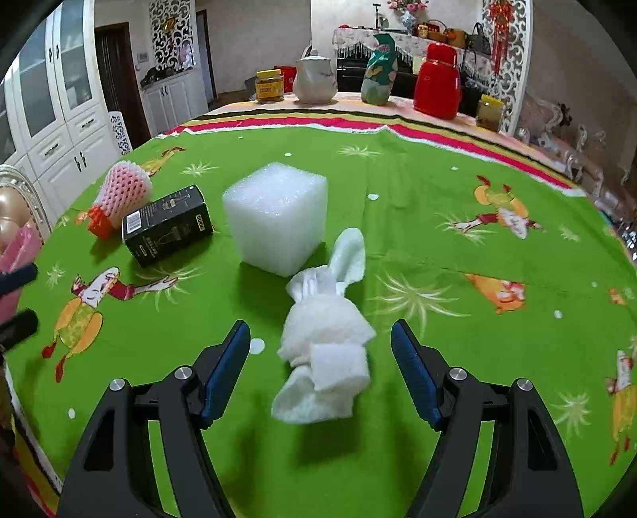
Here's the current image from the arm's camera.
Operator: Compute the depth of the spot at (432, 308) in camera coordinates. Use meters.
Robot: 0.167
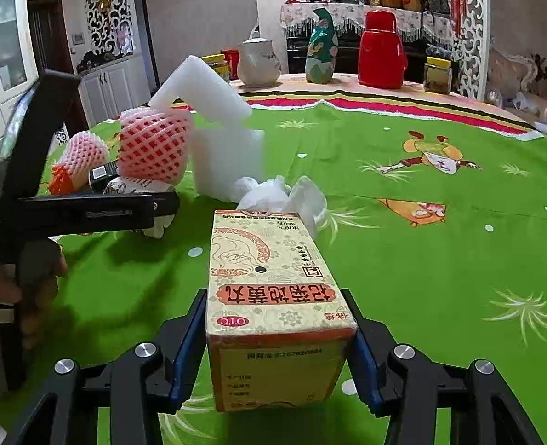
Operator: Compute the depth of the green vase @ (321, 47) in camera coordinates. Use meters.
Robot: 0.684
